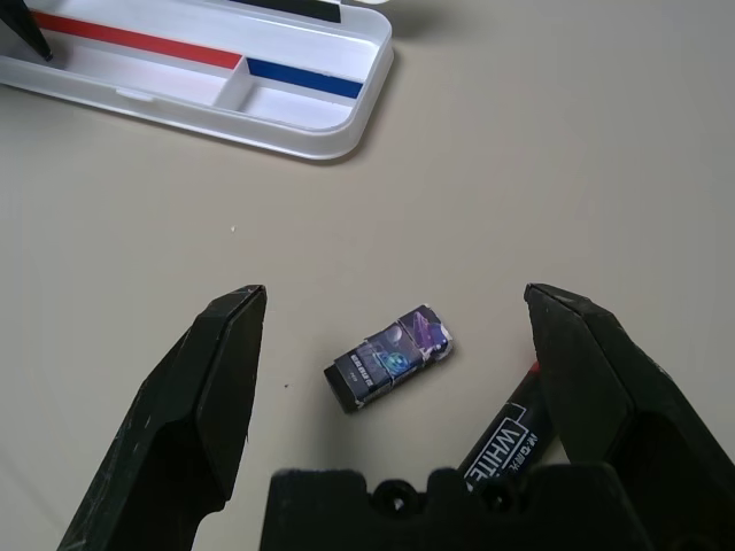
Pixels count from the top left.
straight-line distance the surface at [611, 460] to the surface at [237, 403]: 7.3 centimeters.
estimated 3D distance, the surface at [647, 101] to the surface at [108, 318]: 24.9 centimeters.
farther from lens, the surface at [295, 443] or the surface at [122, 146]: The surface at [122, 146].
the surface at [647, 101] camera range: 20.5 centimeters.
the surface at [237, 403] depth: 9.7 centimeters.
real distance the surface at [122, 146] to the surface at [295, 443]: 15.7 centimeters.
the surface at [108, 318] distance from lens: 17.0 centimeters.
measured depth of the surface at [226, 377]: 9.0 centimeters.
